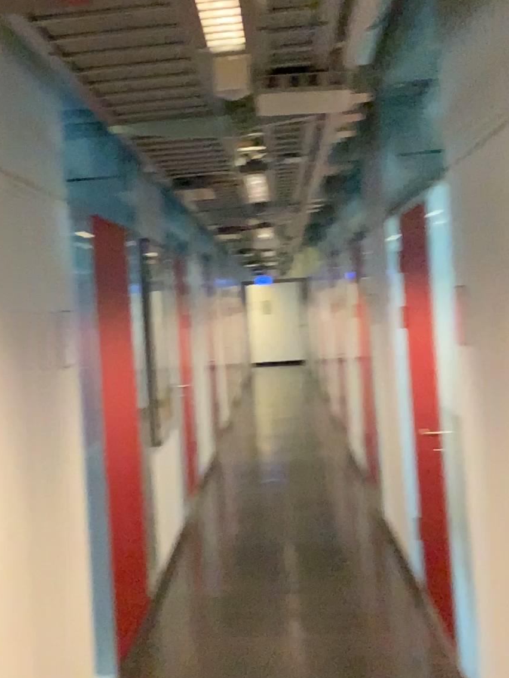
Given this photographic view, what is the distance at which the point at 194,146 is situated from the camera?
375cm

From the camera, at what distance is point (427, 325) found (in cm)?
396

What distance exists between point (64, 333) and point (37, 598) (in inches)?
43.8

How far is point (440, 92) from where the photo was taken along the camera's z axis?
320 cm

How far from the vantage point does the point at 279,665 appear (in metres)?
4.43

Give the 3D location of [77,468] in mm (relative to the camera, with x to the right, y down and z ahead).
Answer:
(-752, 552, 4059)

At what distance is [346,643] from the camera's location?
4644mm

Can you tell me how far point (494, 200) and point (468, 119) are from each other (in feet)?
0.94

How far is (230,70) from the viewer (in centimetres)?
248

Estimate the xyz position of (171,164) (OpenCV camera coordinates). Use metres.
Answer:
(-0.37, -0.78, 4.22)

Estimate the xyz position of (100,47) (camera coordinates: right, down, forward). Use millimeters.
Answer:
(-370, -701, 2247)

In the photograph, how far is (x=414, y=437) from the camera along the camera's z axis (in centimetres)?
445

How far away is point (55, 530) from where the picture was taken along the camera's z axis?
3.55 meters

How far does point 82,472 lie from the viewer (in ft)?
13.6
